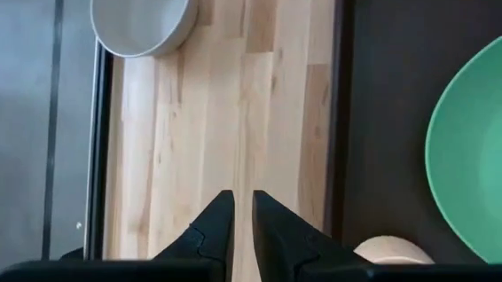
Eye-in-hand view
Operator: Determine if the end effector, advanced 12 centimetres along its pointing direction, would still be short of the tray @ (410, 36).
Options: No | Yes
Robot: Yes
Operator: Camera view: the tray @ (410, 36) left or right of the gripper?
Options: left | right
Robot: right
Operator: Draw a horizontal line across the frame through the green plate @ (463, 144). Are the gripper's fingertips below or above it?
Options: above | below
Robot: below
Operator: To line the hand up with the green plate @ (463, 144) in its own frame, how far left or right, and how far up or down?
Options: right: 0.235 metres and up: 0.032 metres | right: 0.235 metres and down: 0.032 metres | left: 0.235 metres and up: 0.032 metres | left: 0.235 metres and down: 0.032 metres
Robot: right: 0.235 metres and down: 0.032 metres
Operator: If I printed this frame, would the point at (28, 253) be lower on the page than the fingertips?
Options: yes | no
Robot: yes
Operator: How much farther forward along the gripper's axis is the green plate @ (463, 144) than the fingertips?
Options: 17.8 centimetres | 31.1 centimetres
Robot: 17.8 centimetres
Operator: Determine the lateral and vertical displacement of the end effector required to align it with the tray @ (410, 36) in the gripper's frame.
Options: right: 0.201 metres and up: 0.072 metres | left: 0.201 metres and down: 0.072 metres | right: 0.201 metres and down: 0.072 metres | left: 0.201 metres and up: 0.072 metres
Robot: right: 0.201 metres and up: 0.072 metres
